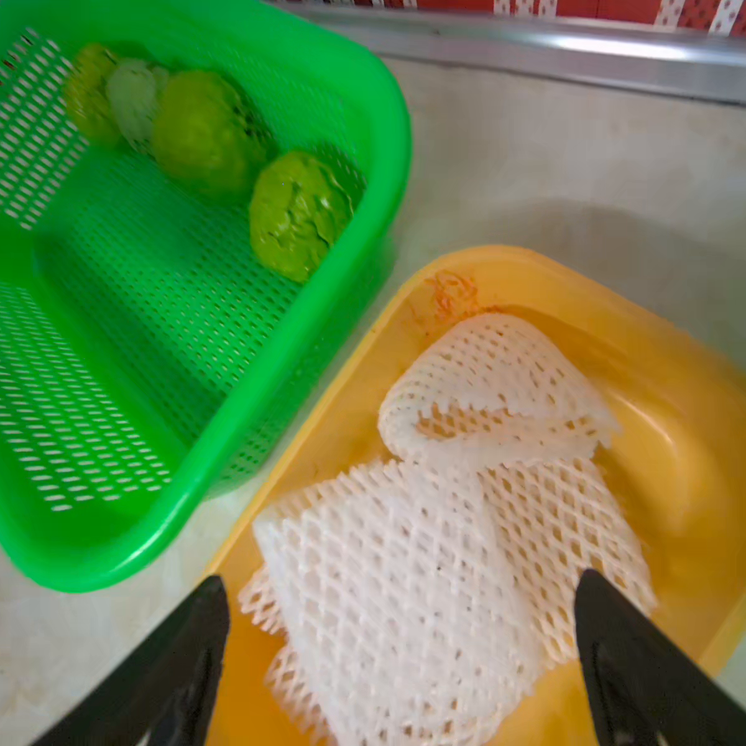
What lateral offset separates the yellow bin near column 684, row 462 from the gripper's fingertips, in centimetres? 12.7 cm right
Would moving the gripper 20 cm in its pointing direction leave it still before the yellow bin near column 684, row 462? Yes or no? No
